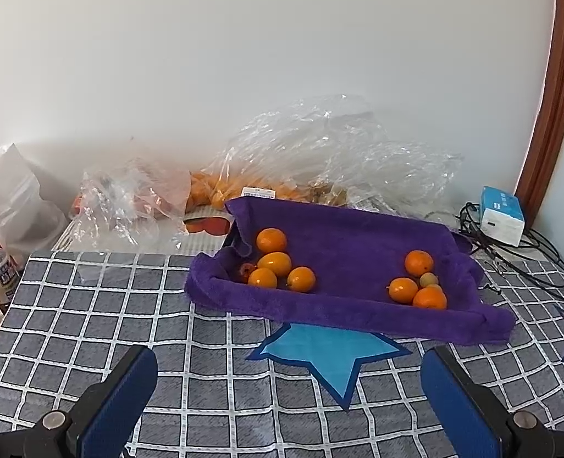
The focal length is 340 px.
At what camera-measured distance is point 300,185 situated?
1.906 feet

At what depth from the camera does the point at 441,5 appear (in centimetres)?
48.0

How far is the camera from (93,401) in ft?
0.226

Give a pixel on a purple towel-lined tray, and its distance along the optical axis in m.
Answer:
(349,312), 0.350 m

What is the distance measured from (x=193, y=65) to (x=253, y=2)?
0.152 meters

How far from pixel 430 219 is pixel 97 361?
22.10 inches

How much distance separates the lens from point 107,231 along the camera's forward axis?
432mm

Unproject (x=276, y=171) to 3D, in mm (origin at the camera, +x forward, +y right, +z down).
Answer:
(576, -9, -100)

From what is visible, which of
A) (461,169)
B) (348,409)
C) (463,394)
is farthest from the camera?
(461,169)

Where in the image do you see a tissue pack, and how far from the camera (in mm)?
(503,214), 535 mm

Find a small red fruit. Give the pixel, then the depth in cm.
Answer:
[247,269], 40.1 cm

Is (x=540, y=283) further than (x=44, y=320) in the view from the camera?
Yes

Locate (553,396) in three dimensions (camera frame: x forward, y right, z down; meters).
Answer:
(0.258, 0.314, 0.187)

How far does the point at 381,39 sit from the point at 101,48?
1.653 feet

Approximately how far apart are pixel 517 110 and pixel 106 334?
855 millimetres

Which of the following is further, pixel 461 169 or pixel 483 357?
pixel 461 169

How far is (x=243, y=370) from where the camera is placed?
304 millimetres

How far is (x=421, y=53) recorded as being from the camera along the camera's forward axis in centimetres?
53.3

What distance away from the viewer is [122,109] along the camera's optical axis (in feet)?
1.814

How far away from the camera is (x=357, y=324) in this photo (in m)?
0.354
